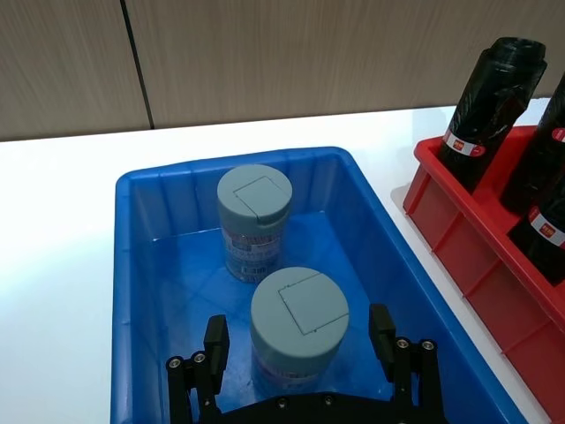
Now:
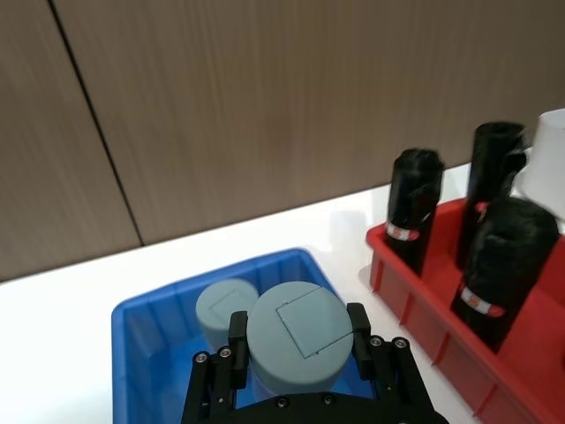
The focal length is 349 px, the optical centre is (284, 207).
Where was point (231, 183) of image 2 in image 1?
[262, 70]
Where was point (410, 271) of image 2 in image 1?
[464, 191]
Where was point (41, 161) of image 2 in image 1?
out of view
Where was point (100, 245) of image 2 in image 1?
[105, 118]
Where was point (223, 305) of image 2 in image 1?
[250, 190]
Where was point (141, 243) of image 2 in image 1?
[151, 125]
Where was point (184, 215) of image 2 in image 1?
[204, 99]
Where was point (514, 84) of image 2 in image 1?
out of view
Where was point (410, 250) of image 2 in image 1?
[467, 169]
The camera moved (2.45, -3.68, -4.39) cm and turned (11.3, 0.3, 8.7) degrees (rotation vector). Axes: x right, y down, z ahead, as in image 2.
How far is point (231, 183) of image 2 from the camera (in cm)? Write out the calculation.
Same point in image 1: (262, 70)
Lens distortion: small
Corrected for the turn = (262, 70) rotated by (-11.3, -0.3, -8.7) degrees = (247, 149)
Shift in y = 149 - 183 = -34 px
Pixels from centre = 149 - 207 = -58 px
Depth = (focal length × move down - pixels from centre × move ahead) / shift = (349 × (-3.68) - (-58) × (-4.39)) / (-34) = (-1284.32 - 254.62) / (-34) = -1538.94 / (-34) = 45.3 cm
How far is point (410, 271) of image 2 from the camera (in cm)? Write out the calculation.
Same point in image 1: (464, 191)
Lens distortion: small
Corrected for the turn = (464, 191) rotated by (-11.3, -0.3, -8.7) degrees = (463, 233)
Shift in x = 463 - 410 = 53 px
Pixels from centre = 463 - 284 = 179 px
Depth = (focal length × move right - pixels from centre × move ahead) / shift = (349 × 2.45 - 179 × (-4.39)) / 53 = (855.05 - (-785.81)) / 53 = 1640.86 / 53 = 31.0 cm
